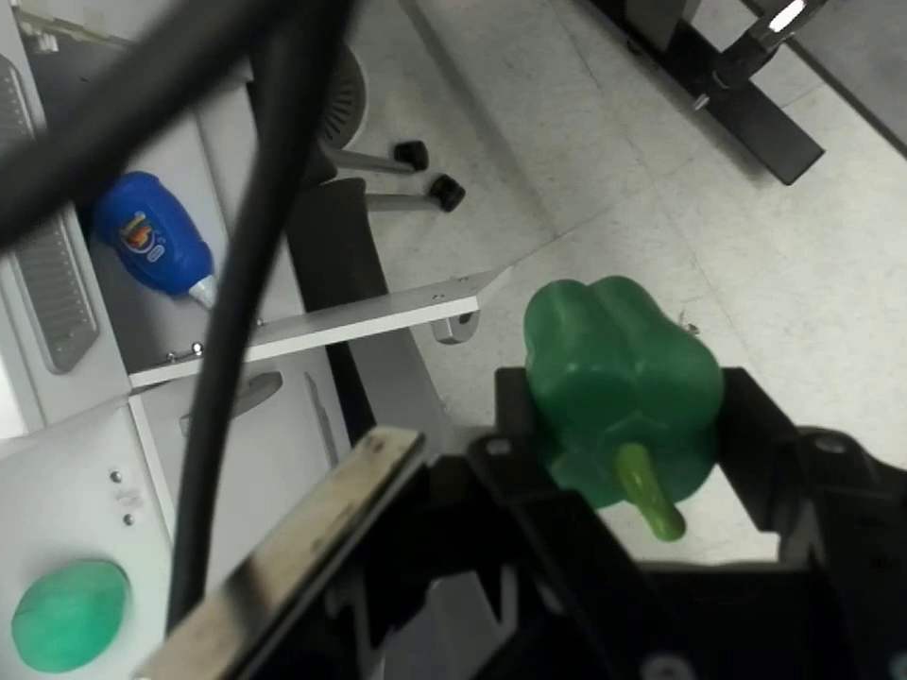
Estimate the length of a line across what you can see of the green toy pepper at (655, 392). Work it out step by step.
Actual span ≈ 4.1 cm
Opposite edges: (533, 400), (724, 388)
Span in the image = √((724 − 533)² + (400 − 388)²) = 191 px
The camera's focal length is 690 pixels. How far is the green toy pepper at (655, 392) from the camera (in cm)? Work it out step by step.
Depth = focal length × actual span / span in the image = 690 × 4.1 / 191 = 14.8 cm
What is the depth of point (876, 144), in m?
1.091
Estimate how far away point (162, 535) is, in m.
0.455
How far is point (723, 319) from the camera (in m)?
1.175
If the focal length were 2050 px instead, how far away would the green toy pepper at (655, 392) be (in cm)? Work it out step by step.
Depth = focal length × actual span / span in the image = 2050 × 4.1 / 191 = 44.0 cm
